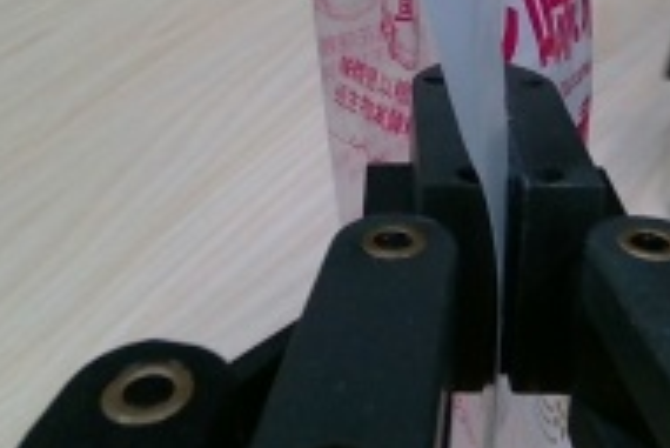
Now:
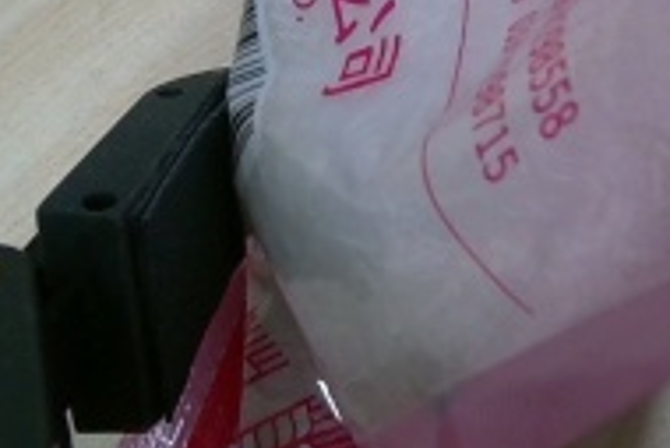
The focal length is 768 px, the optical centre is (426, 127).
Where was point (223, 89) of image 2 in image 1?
on the gripper
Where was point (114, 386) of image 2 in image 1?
on the gripper
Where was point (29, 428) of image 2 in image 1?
on the gripper
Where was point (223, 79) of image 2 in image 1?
on the gripper
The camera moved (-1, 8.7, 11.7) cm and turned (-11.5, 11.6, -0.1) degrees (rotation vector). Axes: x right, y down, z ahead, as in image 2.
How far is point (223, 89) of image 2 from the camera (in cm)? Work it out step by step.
Match in image 1: it moves with the camera, so can't triangulate
Depth ~ 8.2 cm
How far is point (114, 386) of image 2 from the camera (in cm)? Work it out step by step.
Match in image 1: it moves with the camera, so can't triangulate
Depth ~ 6.4 cm
